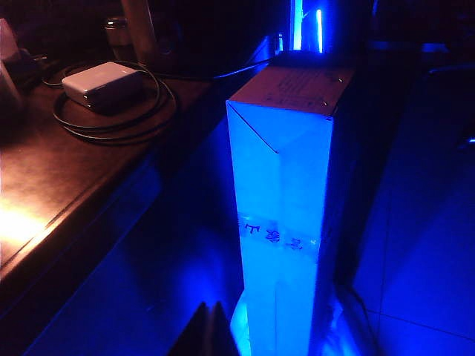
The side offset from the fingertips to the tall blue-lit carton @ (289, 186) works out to 5.8 cm to the right.
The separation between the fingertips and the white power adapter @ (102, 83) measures 40.4 cm.
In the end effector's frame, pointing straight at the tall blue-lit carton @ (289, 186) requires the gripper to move down.
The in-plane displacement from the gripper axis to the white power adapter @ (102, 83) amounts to 17.4 cm to the left and 4.1 cm down.
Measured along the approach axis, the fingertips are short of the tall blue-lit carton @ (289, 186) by 26.0 cm.
